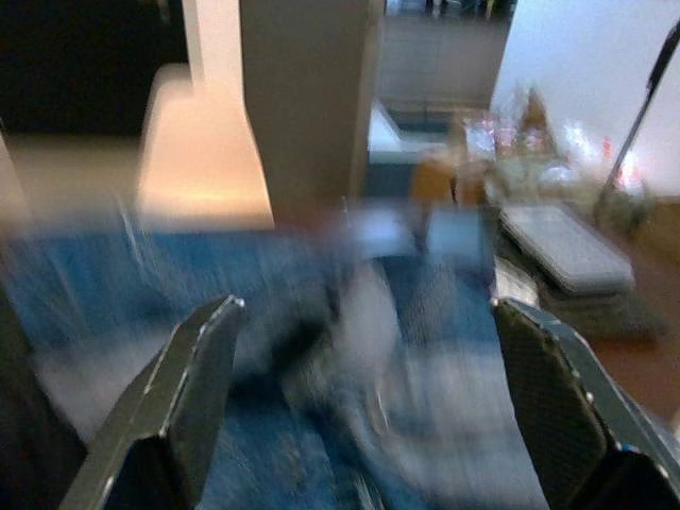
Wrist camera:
The real-world distance between pixel column 201, row 474 and pixel column 133, row 443 is approximately 22 millimetres.
Comparing pixel column 133, row 443 with pixel column 198, row 317, the nearer to the camera is pixel column 133, row 443.
The depth of pixel column 201, row 474 is 81 millimetres.
From the lens, pixel column 558, row 466 is about 79 millimetres away.
Going straight from pixel column 203, row 403 to pixel column 514, row 332 covers 70 millimetres.
